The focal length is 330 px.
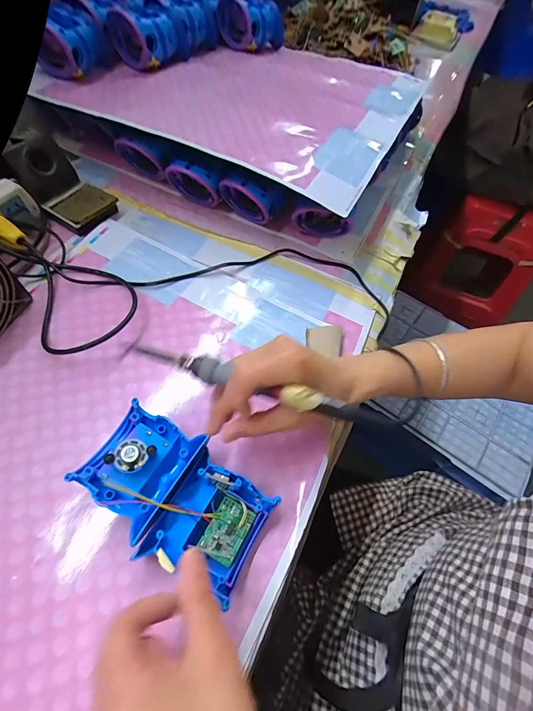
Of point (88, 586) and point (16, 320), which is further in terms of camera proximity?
point (16, 320)

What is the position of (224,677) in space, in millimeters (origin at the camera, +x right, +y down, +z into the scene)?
(-22, 168, 173)

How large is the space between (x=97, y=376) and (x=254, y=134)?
1.172ft

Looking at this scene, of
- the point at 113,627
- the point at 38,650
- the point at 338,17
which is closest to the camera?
the point at 113,627

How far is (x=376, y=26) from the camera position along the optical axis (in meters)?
0.696

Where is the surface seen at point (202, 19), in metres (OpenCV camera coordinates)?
(-0.104, -0.547, 0.540)

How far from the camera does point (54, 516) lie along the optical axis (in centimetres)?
28.0

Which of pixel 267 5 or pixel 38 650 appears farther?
pixel 267 5

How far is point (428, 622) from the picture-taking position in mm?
280

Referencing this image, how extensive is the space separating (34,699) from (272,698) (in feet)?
0.916

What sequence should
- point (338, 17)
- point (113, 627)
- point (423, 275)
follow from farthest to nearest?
point (423, 275)
point (338, 17)
point (113, 627)

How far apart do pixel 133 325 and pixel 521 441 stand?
920 millimetres

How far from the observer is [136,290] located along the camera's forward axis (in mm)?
399

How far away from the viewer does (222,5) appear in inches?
21.54

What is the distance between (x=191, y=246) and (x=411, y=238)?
319 mm

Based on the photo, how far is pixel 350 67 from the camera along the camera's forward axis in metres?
0.580

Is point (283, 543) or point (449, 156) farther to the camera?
point (449, 156)

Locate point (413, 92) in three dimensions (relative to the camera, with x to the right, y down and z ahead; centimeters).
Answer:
(24.7, -44.3, 55.7)

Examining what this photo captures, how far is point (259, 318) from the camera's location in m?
0.394

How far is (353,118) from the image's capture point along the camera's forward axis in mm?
489

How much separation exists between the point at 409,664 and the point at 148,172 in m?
0.660

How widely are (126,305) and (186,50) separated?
44.0 centimetres

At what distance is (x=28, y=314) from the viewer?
0.379 metres
